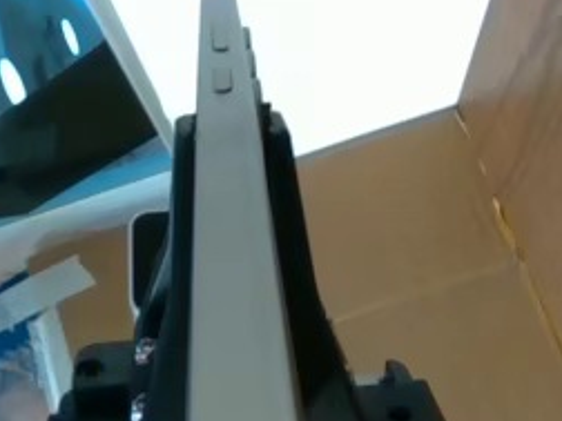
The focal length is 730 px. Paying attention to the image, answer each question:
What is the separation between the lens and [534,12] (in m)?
0.678

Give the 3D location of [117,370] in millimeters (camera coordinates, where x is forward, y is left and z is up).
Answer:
(186, 43, -42)

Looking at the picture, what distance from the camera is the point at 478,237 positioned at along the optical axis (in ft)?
3.024

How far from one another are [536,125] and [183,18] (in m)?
0.362

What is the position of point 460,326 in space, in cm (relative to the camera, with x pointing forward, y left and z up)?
(88.9, -21.8, -14.3)

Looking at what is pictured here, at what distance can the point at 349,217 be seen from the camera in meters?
0.948

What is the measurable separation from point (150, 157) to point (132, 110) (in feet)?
0.277

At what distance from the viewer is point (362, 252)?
930 millimetres

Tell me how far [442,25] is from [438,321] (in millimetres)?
347

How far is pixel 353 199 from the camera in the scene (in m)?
0.955

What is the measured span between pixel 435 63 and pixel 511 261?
0.851 feet

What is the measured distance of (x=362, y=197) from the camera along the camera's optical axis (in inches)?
37.59

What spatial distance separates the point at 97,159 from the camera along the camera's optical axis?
0.956 meters

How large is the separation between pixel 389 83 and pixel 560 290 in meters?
0.304

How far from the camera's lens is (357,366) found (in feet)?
2.913

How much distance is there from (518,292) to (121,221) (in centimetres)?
50.9

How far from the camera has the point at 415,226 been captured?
93.5cm

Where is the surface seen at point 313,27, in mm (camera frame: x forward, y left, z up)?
(722, -30, 176)
